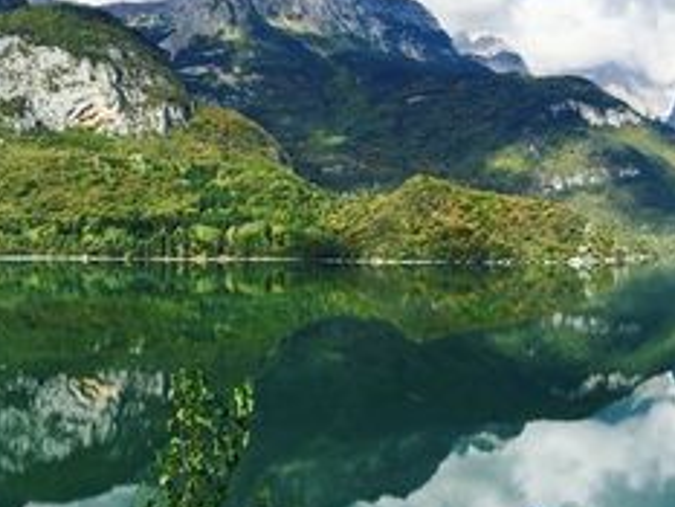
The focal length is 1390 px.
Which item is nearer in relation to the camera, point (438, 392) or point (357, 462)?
point (357, 462)

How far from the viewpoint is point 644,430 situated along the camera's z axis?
69.9 m

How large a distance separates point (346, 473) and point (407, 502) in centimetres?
509

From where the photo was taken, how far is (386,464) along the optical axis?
57.4 metres

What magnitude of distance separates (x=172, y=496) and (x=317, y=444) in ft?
156

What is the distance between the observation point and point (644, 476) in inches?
2190

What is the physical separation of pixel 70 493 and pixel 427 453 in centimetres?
1661

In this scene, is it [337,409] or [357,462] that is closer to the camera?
[357,462]

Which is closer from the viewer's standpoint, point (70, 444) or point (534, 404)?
point (70, 444)

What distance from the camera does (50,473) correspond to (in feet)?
181

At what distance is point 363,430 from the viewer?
66029 millimetres

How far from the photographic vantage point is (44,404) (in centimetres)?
7339

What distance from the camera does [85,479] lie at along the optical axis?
54.3 m

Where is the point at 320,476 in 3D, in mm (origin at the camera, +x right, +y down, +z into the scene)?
(-765, 8679, 54206)

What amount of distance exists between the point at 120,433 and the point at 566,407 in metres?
25.7

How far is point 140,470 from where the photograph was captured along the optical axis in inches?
2149

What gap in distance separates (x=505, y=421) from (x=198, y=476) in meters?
57.6

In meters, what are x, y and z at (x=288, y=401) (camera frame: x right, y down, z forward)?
(-2.78, 8.00, 75.23)

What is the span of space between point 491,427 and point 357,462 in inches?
528

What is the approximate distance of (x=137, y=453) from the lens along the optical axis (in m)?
59.3

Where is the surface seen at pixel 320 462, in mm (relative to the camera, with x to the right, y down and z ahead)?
(-811, 8595, 57401)
